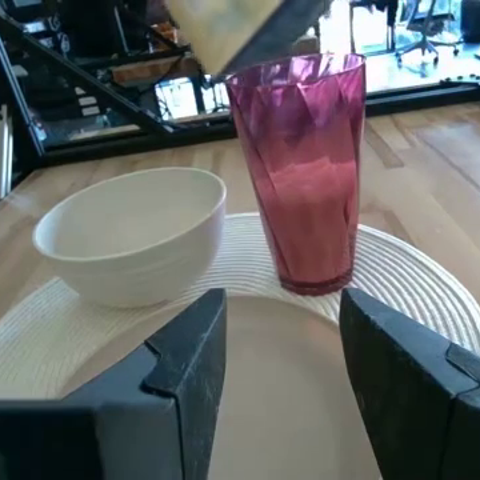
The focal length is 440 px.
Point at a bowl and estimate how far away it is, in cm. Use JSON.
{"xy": [128, 238], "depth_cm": 40.5}
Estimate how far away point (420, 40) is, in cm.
346.6
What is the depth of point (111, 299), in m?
0.308
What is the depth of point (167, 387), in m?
0.061
